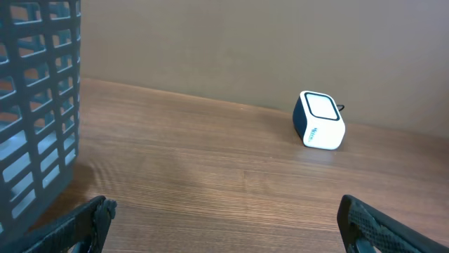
Which horizontal and vertical shift centers the end effector on the basket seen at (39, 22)?
139 millimetres to the left and 68 millimetres up
Going 47 millimetres along the direction the fingers point: short of the basket still?
yes
